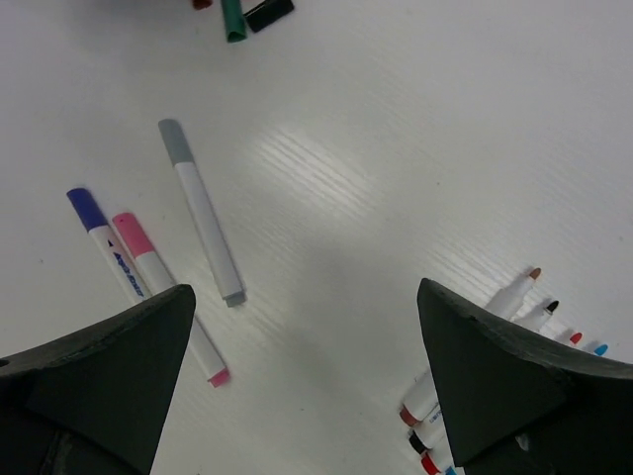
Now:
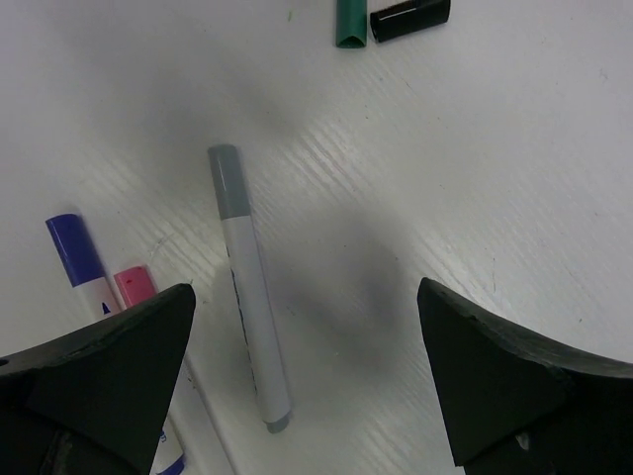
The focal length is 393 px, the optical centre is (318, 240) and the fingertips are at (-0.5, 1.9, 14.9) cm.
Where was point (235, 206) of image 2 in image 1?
[180, 156]
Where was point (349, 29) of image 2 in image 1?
[231, 27]
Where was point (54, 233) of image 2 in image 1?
[72, 200]
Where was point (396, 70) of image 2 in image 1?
[270, 48]
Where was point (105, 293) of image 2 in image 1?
[108, 234]
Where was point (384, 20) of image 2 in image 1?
[250, 15]
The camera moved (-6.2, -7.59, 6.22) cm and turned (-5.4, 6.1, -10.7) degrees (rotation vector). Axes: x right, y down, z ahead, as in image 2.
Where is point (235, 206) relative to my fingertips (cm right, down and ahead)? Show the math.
Same point in image 1: (180, 156)
Lens distortion: small
Without the rotation = (180, 156) rotated by (5.4, -6.1, 10.7) degrees = (150, 82)
Disparity in y = 82 - 206 = -124 px
Pixels from centre = 82 - 240 = -158 px
Depth = (focal length * move down - pixels from centre * move ahead) / disparity = (393 * (-7.59) - (-158) * 6.22) / (-124) = (-2982.87 - (-982.76)) / (-124) = -2000.11 / (-124) = 16.1 cm
Right of the camera = (x - centre x) * depth / focal length = (235 - 318) * 16.1 / 393 = -3.4 cm
Down from the camera = (y - centre y) * depth / focal length = (206 - 240) * 16.1 / 393 = -1.4 cm
Offset = (right, down, depth) - fingertips = (-3.4, -1.4, 16.1) - (-0.5, 1.9, 14.9) = (-2.9, -3.3, 1.2) cm
Between the fingers? no
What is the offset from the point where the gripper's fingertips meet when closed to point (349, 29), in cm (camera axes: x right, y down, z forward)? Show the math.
Same point in image 1: (231, 27)
Lens distortion: small
Without the rotation = (231, 27) rotated by (5.4, -6.1, 10.7) degrees = (228, -48)
Disparity in x = 228 - 349 = -121 px
Pixels from centre = 228 - 318 = -90 px
Depth = (focal length * move right - pixels from centre * move ahead) / disparity = (393 * (-6.2) - (-90) * 6.22) / (-121) = (-2436.6 - (-559.8)) / (-121) = -1876.8 / (-121) = 15.5 cm
Right of the camera = (x - centre x) * depth / focal length = (349 - 318) * 15.5 / 393 = 1.2 cm
Down from the camera = (y - centre y) * depth / focal length = (29 - 240) * 15.5 / 393 = -8.3 cm
Offset = (right, down, depth) - fingertips = (1.2, -8.3, 15.5) - (-0.5, 1.9, 14.9) = (1.7, -10.2, 0.6) cm
Between the fingers? no
